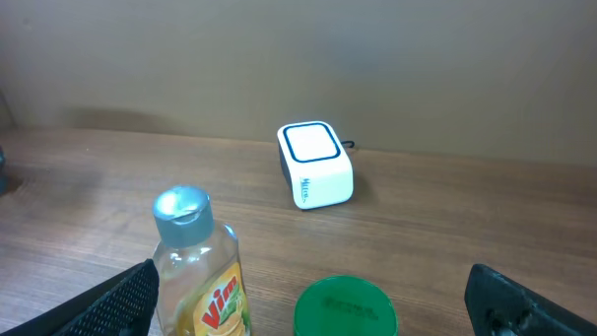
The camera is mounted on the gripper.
Starting from the middle of the photo, should the arm slide right or left to touch the bottle seen at (202, 309)?
Answer:
left
If the bottle seen at (202, 309) is the target, is a rightward correction in the camera view the wrong move?
Answer:
yes
